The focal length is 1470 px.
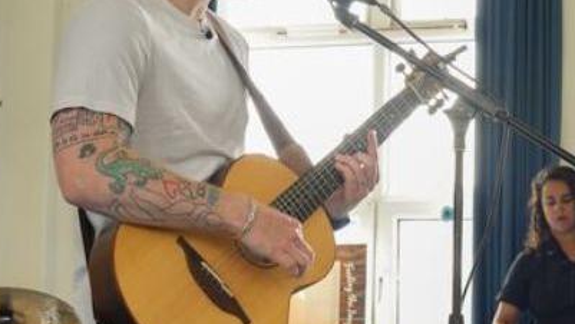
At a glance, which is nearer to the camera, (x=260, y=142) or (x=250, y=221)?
(x=250, y=221)

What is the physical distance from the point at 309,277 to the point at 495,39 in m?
4.58

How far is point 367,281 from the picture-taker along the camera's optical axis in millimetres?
6863

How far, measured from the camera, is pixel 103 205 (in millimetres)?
1938

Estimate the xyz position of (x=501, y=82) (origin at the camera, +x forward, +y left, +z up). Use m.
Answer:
(6.54, -0.95, 0.36)

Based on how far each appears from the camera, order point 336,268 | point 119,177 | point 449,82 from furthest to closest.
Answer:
1. point 336,268
2. point 449,82
3. point 119,177

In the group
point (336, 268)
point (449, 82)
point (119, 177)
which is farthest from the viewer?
point (336, 268)

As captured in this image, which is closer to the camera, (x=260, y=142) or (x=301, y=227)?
(x=301, y=227)

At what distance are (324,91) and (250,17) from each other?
54 cm

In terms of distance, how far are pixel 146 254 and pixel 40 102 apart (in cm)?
534

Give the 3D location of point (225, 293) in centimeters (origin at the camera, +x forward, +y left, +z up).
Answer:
(205, 9, -18)

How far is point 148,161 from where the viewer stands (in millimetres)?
1954

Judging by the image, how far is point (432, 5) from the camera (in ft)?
23.1

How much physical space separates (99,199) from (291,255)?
0.29m

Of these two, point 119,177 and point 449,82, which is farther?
point 449,82

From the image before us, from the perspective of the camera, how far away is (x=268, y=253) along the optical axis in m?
2.01

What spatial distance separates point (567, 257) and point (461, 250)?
268 centimetres

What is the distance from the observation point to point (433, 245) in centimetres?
693

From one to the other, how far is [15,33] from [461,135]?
15.9ft

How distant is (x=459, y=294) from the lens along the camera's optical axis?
2.79m

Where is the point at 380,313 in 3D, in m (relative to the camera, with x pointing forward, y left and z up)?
(6.83, -0.43, -0.70)

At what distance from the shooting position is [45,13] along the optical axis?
727 cm

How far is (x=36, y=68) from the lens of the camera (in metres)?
7.23
